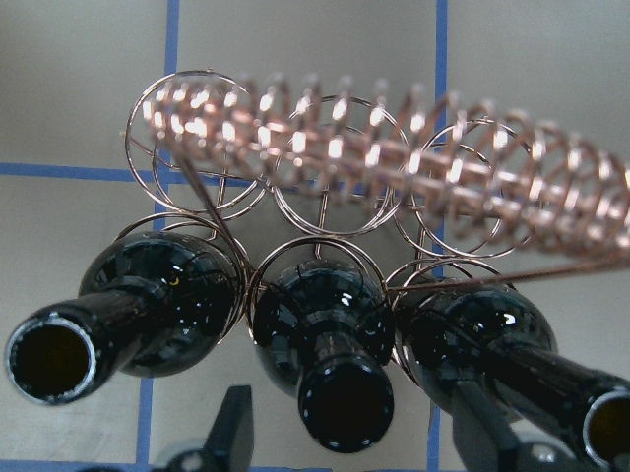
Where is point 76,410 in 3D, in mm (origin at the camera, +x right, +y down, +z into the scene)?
(-197, 143, 365)

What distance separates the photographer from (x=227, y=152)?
0.070 m

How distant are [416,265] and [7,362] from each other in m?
0.311

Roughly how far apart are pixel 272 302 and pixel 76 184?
0.804 feet

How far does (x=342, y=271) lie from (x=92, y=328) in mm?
127

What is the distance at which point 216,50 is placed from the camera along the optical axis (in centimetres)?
39.0

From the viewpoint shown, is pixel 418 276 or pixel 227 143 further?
pixel 418 276

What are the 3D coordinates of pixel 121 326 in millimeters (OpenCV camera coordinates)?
(-62, 29, 142)

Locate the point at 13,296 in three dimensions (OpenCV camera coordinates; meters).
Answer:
(-0.250, 0.052, 0.368)

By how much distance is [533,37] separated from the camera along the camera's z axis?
1.350 feet

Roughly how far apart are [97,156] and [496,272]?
35.1 cm

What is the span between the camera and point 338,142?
6.6cm

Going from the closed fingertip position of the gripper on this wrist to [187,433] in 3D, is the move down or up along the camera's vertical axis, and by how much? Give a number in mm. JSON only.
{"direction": "down", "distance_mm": 103}

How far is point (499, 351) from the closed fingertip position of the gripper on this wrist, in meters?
0.074

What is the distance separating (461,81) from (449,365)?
0.276 meters

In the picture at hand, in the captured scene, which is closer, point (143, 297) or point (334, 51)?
point (143, 297)

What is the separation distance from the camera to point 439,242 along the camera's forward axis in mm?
390

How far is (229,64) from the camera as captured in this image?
1.281 feet

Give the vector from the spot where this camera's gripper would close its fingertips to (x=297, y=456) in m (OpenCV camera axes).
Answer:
(-0.030, 0.124, 0.213)

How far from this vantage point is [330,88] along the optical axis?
395mm

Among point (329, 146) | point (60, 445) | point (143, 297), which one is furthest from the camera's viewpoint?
point (60, 445)

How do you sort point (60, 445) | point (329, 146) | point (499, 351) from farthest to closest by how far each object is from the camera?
point (60, 445) > point (499, 351) > point (329, 146)

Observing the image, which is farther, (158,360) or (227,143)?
(158,360)

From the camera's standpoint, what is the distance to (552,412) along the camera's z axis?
147 mm

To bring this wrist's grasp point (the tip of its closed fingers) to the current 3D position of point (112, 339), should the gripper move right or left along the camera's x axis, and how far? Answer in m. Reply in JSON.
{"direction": "left", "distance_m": 0.072}

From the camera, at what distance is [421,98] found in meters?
0.400

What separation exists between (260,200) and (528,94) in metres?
0.257
